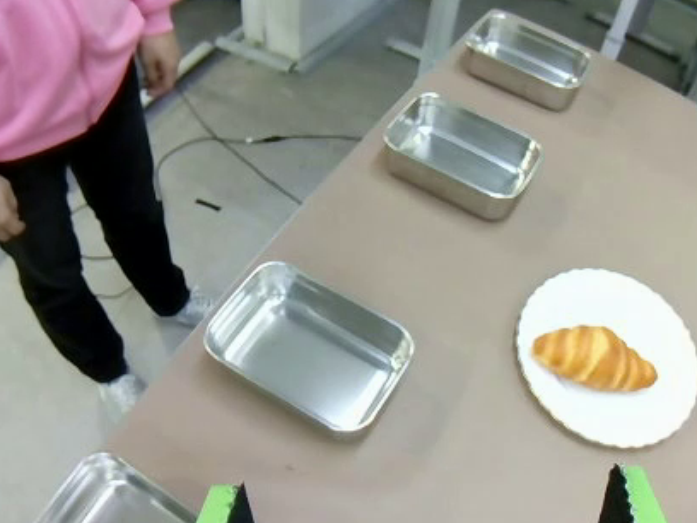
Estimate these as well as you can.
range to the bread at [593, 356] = 604 mm
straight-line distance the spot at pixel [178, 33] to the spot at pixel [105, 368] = 1561 mm
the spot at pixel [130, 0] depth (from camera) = 866 mm
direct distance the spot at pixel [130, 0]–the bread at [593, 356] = 819 mm
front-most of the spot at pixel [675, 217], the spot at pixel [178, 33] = the spot at pixel [675, 217]
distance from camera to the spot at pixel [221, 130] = 2082 mm
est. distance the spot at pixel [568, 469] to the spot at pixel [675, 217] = 424 mm
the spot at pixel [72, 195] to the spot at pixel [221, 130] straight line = 549 mm
